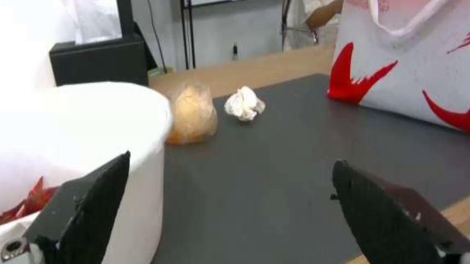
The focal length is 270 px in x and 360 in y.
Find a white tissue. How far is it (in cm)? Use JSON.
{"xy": [243, 104], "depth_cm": 44.5}
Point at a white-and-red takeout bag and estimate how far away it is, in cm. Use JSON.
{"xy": [404, 55], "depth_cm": 37.0}
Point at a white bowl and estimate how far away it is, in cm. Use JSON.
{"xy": [56, 134], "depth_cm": 31.1}
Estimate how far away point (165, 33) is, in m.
3.11
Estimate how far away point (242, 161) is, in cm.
35.7
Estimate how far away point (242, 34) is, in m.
3.72
